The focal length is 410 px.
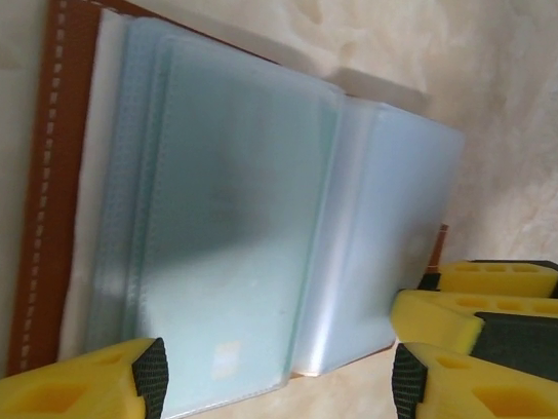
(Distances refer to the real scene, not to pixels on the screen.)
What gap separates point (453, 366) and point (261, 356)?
0.06 meters

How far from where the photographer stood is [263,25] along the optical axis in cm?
11.4

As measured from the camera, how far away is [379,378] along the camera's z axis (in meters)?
0.20

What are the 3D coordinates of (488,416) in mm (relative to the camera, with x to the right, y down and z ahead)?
(32, 31, 60)

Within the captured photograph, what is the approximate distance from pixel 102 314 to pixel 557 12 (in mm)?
306

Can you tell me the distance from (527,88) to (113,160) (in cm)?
25.5

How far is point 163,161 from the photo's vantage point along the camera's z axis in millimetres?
91

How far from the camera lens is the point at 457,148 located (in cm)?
17.1

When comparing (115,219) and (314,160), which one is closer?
(115,219)

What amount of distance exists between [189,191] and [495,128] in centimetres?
19.9

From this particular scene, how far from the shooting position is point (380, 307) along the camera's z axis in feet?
0.52

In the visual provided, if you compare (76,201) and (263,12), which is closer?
(76,201)

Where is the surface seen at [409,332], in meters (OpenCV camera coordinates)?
(0.050, 0.047, 0.154)

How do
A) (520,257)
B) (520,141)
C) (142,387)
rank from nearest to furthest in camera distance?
1. (142,387)
2. (520,141)
3. (520,257)

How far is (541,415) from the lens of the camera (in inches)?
2.55

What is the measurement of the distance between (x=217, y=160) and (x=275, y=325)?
55 mm

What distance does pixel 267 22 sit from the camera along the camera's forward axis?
11.5cm

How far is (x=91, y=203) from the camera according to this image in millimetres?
89

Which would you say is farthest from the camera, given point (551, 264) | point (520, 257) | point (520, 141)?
point (520, 257)

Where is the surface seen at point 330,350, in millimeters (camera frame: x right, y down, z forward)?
(18, 50, 142)

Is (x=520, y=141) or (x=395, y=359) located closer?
(x=395, y=359)

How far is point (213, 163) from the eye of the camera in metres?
0.10

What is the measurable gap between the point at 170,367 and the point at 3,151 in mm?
63
